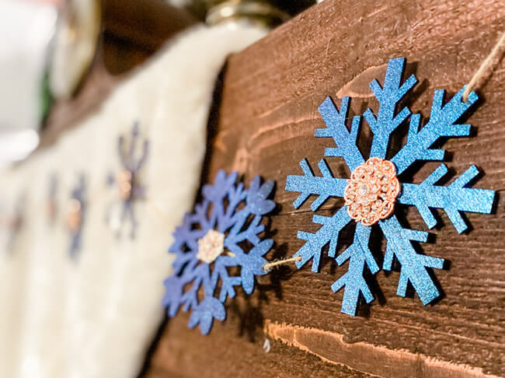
1. How much length does the snowflake arm at column 388, row 106 have, in cm? Roughly is fine. Number only.
4
2. I'm about to grab the large snowflake ornament at column 386, row 189. How wide is it, in cm? Roughly is fine. Number only.
9
3. Between the large snowflake ornament at column 386, row 189 and the snowflake arm at column 388, row 106, how far is it, in cm? Roughly is fine. Number only.
3
4. How far away does the large snowflake ornament at column 386, row 189 sit from the point where this was shot, in cm? Roughly is fine. Number only.
25
5. Does the glitter snowflake center at column 372, row 191 stretch wider than 5cm? (yes/no)
No.
6. How far is the glitter snowflake center at column 372, row 191 from me, looking through this camera, in cm? Roughly is fine. Number only.
26
7. please estimate depth for the snowflake arm at column 388, row 106
In cm, please. Roughly is fine. Number only.
26
